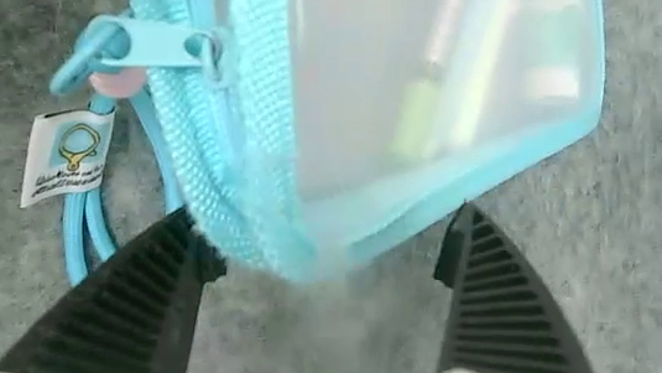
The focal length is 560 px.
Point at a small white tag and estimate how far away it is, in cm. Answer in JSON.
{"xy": [69, 143], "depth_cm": 17.8}
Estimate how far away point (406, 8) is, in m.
0.209
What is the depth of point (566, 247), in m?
0.246
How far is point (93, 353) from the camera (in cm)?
8.4
